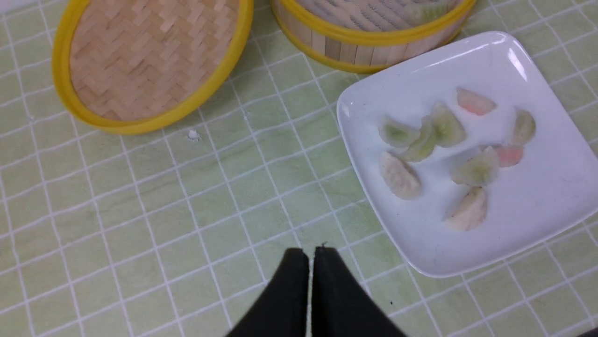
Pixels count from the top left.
Tell me how wide the whitish dumpling at 399,177 is. (in inches) Number only. 1.2
Check the length of the whitish dumpling at 399,177. (in inches) Number only. 2.3
How far does the plate at 543,191 sit from the basket at 356,50? (in inches) Number only. 9.9
